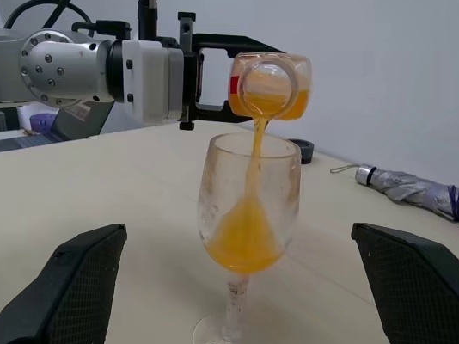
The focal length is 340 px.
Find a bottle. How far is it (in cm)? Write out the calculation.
Position in the image: (270, 83)
Endpoints: (229, 83), (310, 88)
Size in the image = √((310 − 229)² + (88 − 83)²) = 81 px
Real size ≈ 5.2 cm
Distance = focal length × real size / size in the image = 340 × 5.2 / 81 = 21.8 cm
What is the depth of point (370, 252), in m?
0.10
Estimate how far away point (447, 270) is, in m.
0.07
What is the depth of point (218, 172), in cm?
20.8
